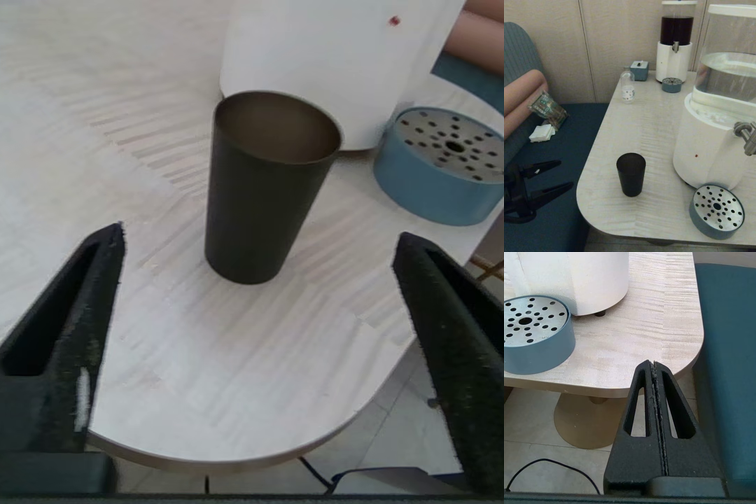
Check whether the spot at pixel x=309, y=314 lies at a greater depth than the smoky-black tumbler cup at x=268, y=186.
yes
Compare the depth of the spot at pixel x=254, y=327 and the spot at pixel x=134, y=383; which is closer to the camera?
the spot at pixel x=134, y=383
How big is the depth gap between the spot at pixel x=61, y=122 and the spot at pixel x=202, y=404?
181 mm
